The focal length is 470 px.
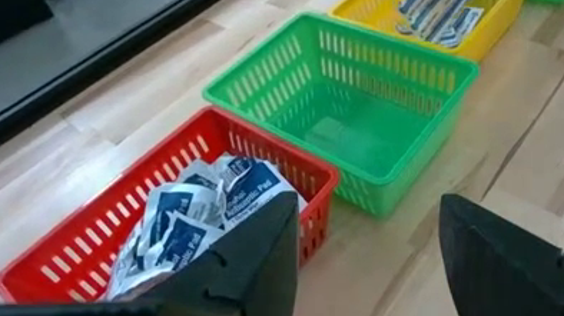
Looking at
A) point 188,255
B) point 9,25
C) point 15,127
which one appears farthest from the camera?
point 9,25

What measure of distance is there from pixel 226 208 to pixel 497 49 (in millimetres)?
263

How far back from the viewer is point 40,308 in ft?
0.126

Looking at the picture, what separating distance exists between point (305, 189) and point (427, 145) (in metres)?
0.076

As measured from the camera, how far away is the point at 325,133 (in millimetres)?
346

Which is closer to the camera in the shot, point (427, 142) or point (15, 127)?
point (427, 142)

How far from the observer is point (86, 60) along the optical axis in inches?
18.00

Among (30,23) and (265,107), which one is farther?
(30,23)

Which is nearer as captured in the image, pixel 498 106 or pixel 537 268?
pixel 537 268

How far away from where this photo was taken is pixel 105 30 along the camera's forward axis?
91.00 inches

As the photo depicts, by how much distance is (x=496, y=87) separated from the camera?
33.8 cm

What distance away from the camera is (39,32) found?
8.077 ft

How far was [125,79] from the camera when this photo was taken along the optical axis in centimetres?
45.5

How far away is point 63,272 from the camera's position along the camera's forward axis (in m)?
0.275

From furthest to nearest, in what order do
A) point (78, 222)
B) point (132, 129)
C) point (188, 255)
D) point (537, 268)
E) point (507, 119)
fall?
point (132, 129), point (507, 119), point (78, 222), point (188, 255), point (537, 268)

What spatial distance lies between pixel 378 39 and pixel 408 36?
85mm

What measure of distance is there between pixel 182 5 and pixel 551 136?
1.239 ft

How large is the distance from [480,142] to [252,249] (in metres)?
0.272

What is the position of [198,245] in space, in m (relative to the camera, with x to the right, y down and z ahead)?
(-0.042, 0.045, 0.249)

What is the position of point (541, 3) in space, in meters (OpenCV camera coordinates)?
(0.237, -0.141, 0.392)

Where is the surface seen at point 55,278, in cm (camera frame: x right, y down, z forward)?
(-12.4, 6.6, 27.4)

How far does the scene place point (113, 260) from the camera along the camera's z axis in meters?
0.268
